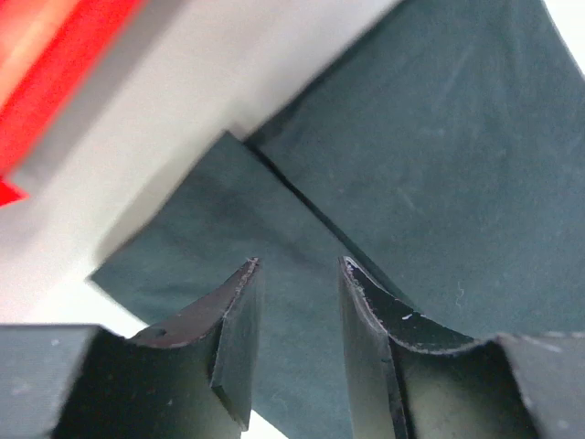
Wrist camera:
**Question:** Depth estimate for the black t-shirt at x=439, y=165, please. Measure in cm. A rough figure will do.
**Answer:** 18 centimetres

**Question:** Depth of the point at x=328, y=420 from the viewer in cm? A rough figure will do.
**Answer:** 22 centimetres

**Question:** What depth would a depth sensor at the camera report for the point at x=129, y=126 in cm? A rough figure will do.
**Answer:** 17 centimetres

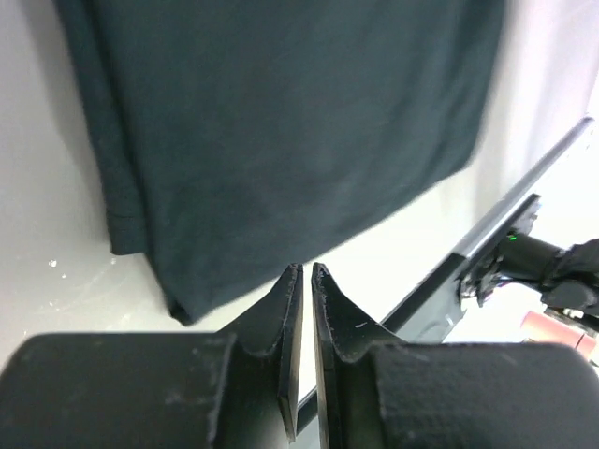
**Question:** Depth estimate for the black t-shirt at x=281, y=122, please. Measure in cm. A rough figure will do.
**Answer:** 16 centimetres

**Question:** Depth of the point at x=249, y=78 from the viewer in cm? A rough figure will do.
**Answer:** 14 centimetres

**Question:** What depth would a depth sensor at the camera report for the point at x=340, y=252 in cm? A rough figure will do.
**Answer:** 26 centimetres

